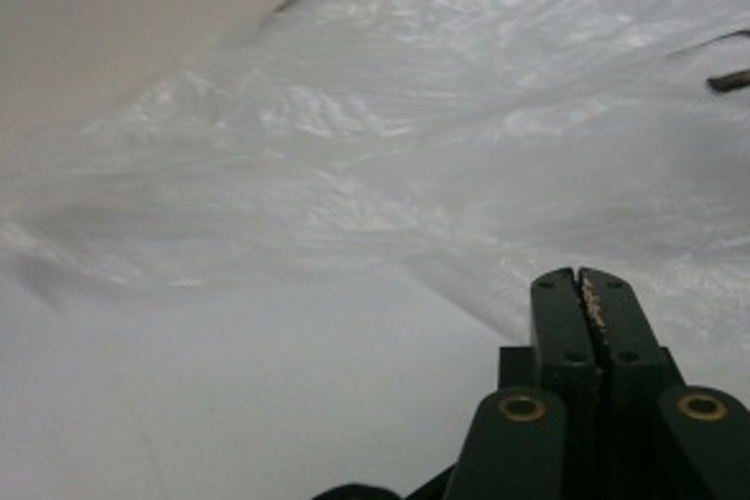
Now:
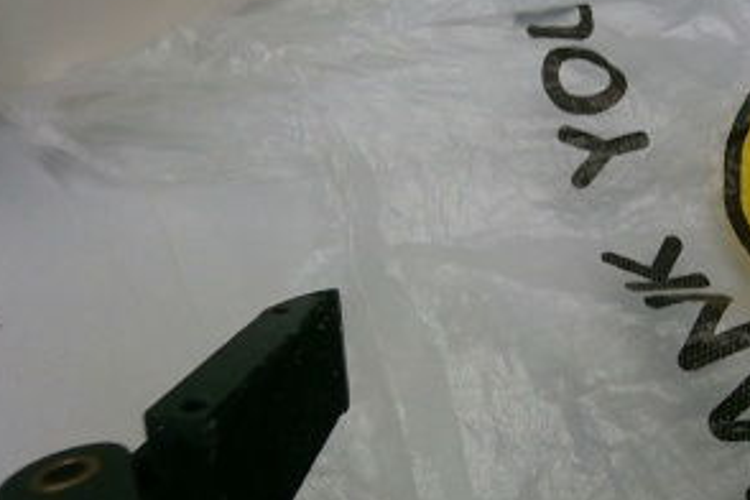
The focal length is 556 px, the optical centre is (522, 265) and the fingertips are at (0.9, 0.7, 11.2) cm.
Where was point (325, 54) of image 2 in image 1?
[398, 95]
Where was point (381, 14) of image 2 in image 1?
[444, 22]
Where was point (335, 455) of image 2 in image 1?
out of view
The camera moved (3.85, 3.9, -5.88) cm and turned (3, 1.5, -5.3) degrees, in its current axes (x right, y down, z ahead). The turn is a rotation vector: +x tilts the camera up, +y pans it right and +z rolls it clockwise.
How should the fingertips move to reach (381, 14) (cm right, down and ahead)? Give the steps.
In image 1: (444, 22)
Lens distortion: small
With the camera's turn undone = (444, 22) rotated by (-3, -1.5, 5.3) degrees = (452, 48)
Parallax in x = 452 - 381 = 71 px
Pixels from centre = 452 - 522 = -70 px
Depth = (focal length * move right - pixels from centre * move ahead) / parallax = (556 * 3.85 - (-70) * (-5.88)) / 71 = (2140.6 - 411.6) / 71 = 1729 / 71 = 24.4 cm
Right of the camera = (x - centre x) * depth / focal length = (381 - 522) * 24.4 / 556 = -6.2 cm
Down from the camera = (y - centre y) * depth / focal length = (14 - 265) * 24.4 / 556 = -11.0 cm
From the fingertips = (right, down, depth) - fingertips = (-6.2, -11.0, 24.4) - (0.9, 0.7, 11.2) = (-7.1, -11.7, 13.2) cm
Between the fingers? no
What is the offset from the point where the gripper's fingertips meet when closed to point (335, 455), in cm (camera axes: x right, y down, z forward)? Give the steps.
In image 1: out of view, so can't triangulate
Depth by eye: about 14.5 cm
Right of the camera = (x - centre x) * depth / focal length = (335 - 522) * 14.5 / 556 = -4.9 cm
Down from the camera = (y - centre y) * depth / focal length = (455 - 265) * 14.5 / 556 = 5.0 cm
From the fingertips = (right, down, depth) - fingertips = (-4.9, 5.0, 14.5) - (0.9, 0.7, 11.2) = (-5.8, 4.3, 3.3) cm
Between the fingers? no
